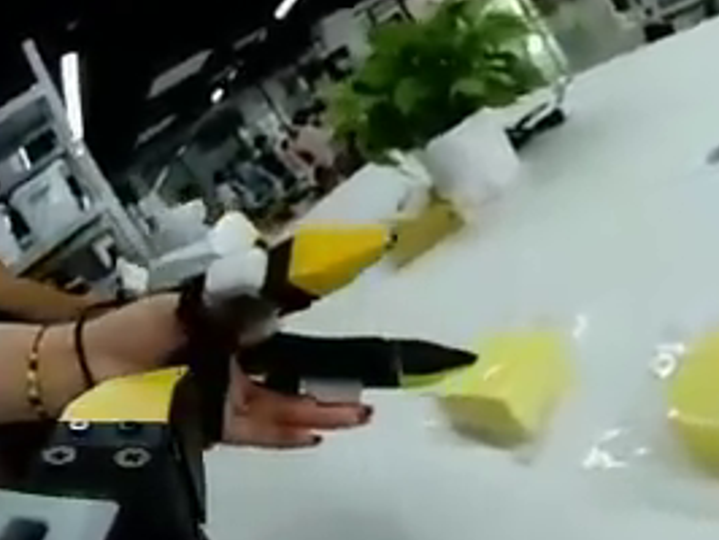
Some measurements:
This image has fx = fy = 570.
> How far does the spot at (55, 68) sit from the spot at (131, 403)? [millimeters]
4897
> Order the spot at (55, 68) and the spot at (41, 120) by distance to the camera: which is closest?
spot at (41, 120)
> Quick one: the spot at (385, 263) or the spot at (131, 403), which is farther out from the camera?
spot at (385, 263)
